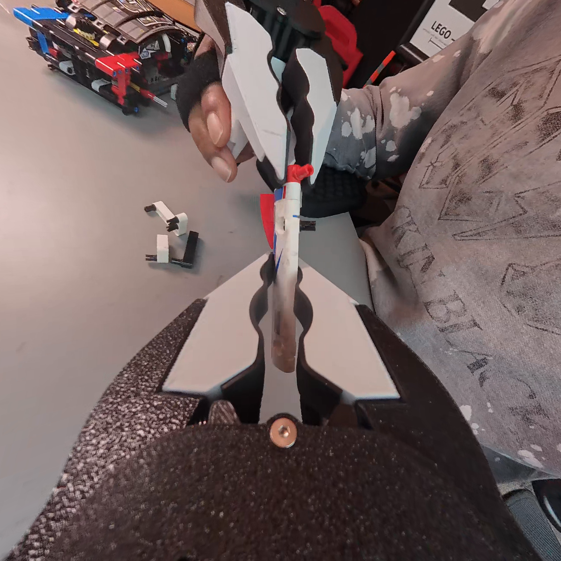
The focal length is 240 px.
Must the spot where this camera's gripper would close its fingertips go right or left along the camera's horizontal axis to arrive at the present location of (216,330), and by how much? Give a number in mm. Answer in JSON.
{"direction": "left", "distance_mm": 22}

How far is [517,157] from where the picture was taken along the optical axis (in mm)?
187

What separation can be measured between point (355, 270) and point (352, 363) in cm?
23.4

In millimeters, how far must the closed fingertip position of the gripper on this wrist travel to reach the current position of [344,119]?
258

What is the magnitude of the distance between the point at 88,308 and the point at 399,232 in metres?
0.292

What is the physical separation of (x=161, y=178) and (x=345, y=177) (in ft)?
0.847

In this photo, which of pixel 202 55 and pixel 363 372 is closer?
pixel 363 372

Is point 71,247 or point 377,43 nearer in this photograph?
point 71,247

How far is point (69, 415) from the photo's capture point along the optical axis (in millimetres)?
127

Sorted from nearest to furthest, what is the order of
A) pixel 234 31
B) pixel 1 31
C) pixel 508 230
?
pixel 234 31, pixel 508 230, pixel 1 31

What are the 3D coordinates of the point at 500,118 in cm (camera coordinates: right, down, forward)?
(19.1, -14.1, 20.5)

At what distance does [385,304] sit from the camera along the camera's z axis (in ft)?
0.841

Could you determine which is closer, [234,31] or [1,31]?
[234,31]

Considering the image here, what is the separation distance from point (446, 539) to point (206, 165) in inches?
12.49

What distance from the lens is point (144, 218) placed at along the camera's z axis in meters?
0.208

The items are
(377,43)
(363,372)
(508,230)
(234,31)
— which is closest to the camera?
(363,372)

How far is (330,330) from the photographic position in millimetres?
83

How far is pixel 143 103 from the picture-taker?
28.5 cm

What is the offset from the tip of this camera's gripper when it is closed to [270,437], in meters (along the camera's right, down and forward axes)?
(-0.002, 0.049, -0.101)

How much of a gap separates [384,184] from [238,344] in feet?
2.027

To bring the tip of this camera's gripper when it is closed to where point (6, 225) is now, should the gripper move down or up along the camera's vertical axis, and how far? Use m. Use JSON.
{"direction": "up", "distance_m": 0.023}

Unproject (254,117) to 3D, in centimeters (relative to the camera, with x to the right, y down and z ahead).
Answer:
(-1.2, -7.7, 11.1)

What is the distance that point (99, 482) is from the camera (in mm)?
47

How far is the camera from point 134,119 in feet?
0.873

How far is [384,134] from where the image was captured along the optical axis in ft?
1.073

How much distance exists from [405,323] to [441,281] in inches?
1.98

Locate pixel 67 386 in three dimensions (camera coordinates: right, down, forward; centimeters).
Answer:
(-12.0, 6.0, 13.3)
